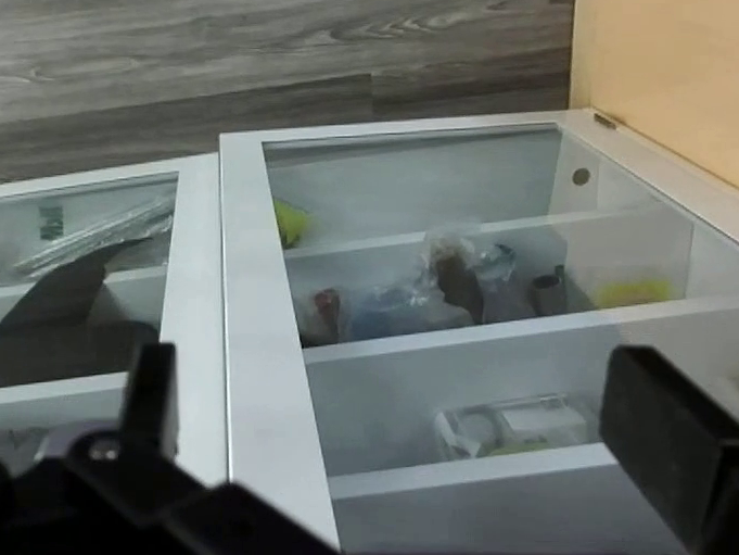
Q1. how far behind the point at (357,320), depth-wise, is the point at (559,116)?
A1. 37 centimeters

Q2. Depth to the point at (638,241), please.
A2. 113 centimeters

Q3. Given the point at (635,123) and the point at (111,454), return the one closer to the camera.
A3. the point at (111,454)

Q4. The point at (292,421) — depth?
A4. 57 centimeters

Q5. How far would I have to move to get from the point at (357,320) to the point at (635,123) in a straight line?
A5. 56 centimeters

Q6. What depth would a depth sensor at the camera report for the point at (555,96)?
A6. 152 centimeters

